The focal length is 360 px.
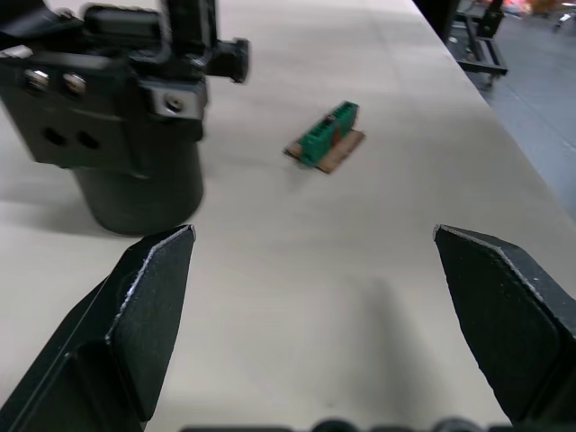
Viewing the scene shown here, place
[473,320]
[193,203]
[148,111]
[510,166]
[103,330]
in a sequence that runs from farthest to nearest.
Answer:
[510,166], [193,203], [148,111], [473,320], [103,330]

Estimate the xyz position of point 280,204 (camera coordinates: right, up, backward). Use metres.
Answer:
(-0.003, 0.005, -0.158)

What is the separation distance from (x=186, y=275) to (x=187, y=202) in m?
0.048

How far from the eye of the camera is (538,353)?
6.1 centimetres

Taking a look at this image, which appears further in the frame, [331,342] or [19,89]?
[331,342]

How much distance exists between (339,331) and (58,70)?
0.109 metres

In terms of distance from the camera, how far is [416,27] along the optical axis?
348 mm

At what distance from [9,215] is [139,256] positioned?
10.9 centimetres

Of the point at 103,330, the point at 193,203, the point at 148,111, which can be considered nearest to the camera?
the point at 103,330

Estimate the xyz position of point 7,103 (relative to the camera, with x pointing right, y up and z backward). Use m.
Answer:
(-0.074, 0.029, -0.092)

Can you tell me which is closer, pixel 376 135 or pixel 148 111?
pixel 148 111

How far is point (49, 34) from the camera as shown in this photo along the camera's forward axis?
0.104 metres

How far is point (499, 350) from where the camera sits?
2.77 inches

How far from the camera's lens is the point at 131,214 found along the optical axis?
12.6cm

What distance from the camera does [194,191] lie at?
13.9cm

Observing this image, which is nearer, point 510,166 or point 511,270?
point 511,270

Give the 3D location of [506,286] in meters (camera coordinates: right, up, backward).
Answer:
(0.044, -0.014, -0.069)

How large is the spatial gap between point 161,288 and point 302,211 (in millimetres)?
88

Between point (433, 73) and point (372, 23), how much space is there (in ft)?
0.366

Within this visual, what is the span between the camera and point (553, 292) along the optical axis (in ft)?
0.206

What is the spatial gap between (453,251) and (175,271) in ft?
0.236

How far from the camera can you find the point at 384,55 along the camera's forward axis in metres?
0.293

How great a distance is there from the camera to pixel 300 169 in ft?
0.580
